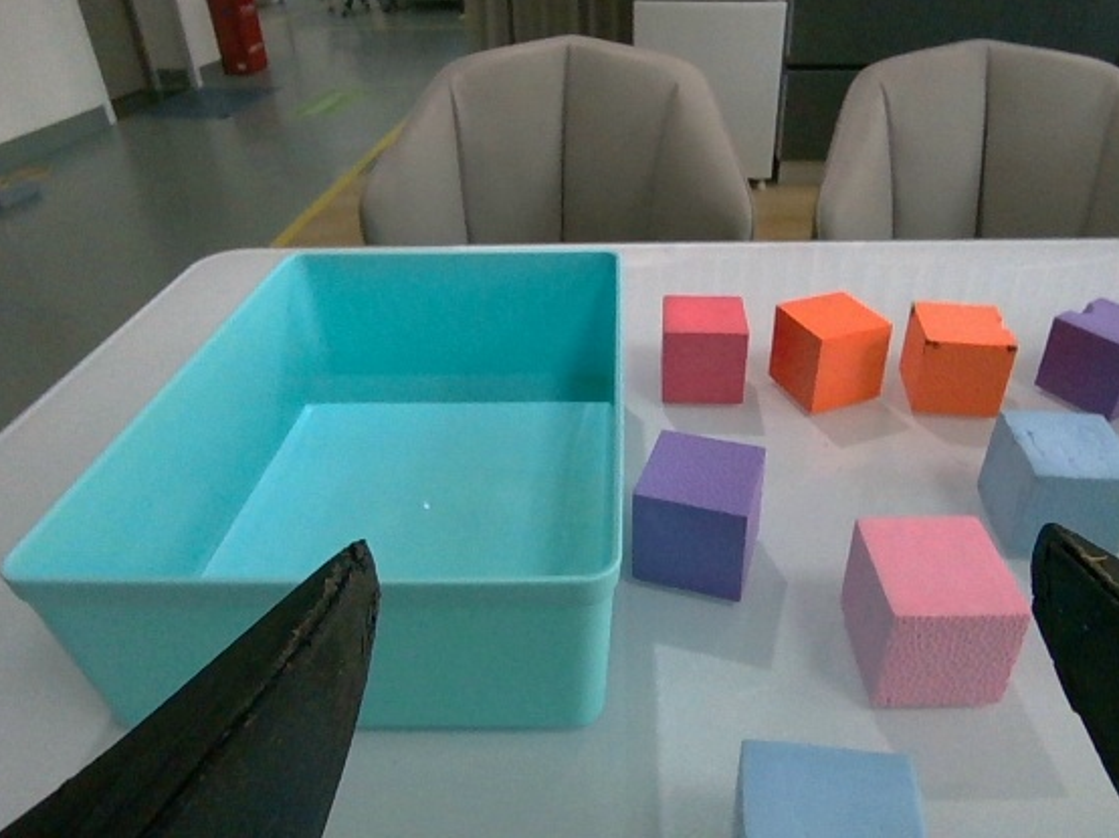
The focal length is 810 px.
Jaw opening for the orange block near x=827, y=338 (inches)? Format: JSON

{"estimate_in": 3}

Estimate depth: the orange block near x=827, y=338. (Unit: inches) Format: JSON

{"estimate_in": 21}

